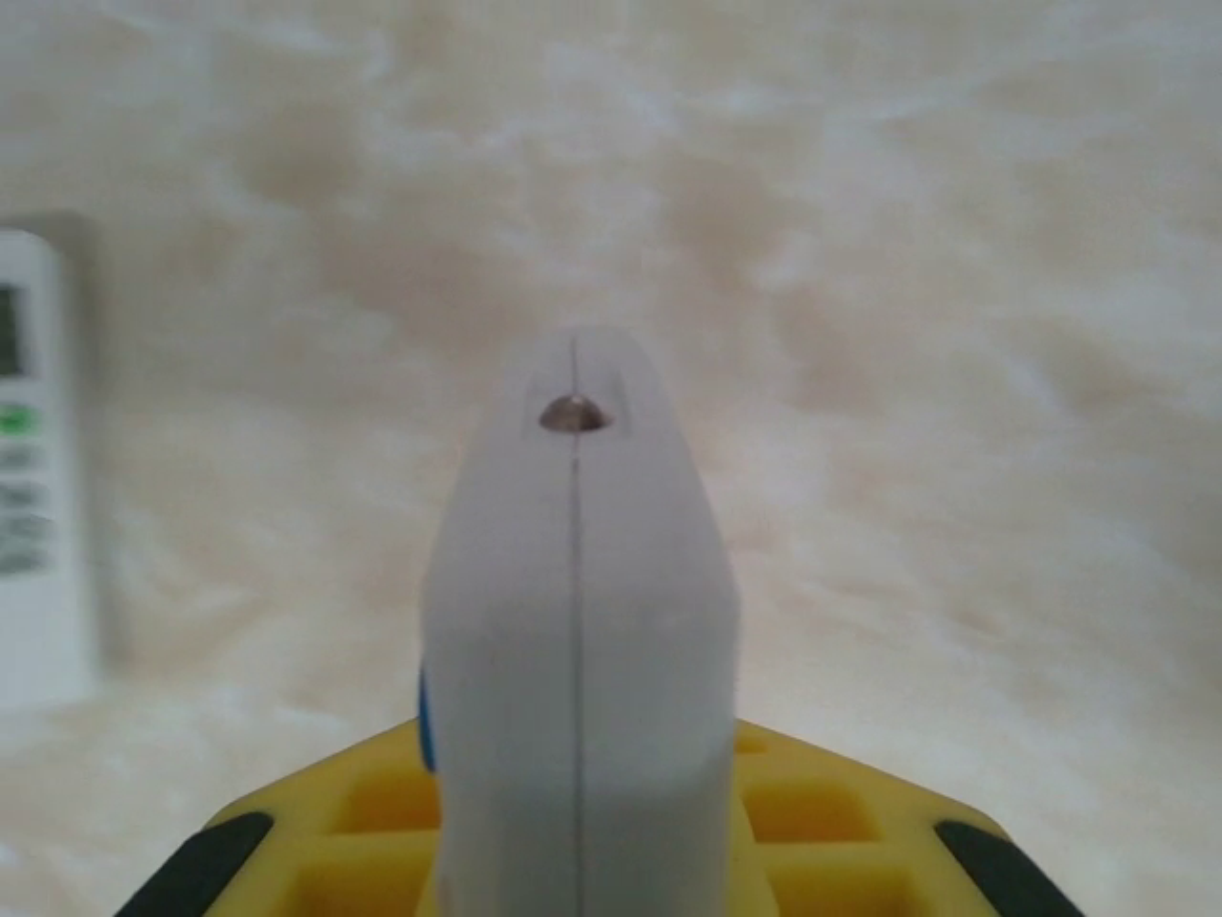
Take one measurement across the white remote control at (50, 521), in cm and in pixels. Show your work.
Real size ≈ 12.4 cm
Edges: (50, 245), (50, 703)
Apparent size = 703 - 245 = 458 px
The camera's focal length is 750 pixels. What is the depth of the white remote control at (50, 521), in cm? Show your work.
Depth = focal length * real size / apparent size = 750 * 12.4 / 458 = 20.3 cm
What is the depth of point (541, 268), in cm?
23.1
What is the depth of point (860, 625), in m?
0.223
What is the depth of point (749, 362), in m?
0.232
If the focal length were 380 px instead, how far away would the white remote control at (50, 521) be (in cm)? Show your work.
Depth = focal length * real size / apparent size = 380 * 12.4 / 458 = 10.3 cm
